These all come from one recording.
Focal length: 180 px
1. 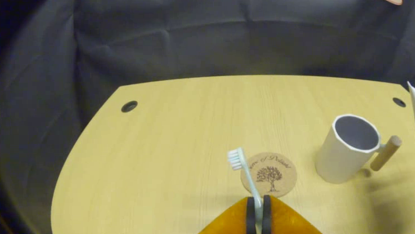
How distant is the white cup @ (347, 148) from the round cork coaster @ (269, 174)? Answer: 5.8 inches.
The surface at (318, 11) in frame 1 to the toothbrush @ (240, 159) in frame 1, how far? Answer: 28.7 inches.
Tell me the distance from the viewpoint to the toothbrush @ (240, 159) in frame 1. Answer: 6.7 inches.
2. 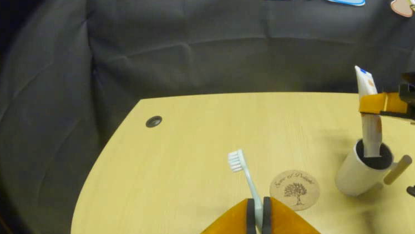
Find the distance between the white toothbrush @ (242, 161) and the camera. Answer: 6.7 inches.
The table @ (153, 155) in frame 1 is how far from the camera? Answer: 14.8 inches.
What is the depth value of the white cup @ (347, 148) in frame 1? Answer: 7.0 inches.
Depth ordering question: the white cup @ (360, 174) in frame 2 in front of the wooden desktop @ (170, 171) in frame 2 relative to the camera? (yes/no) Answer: Yes.
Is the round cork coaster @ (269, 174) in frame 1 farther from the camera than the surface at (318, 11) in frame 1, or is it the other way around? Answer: The surface at (318, 11) in frame 1.
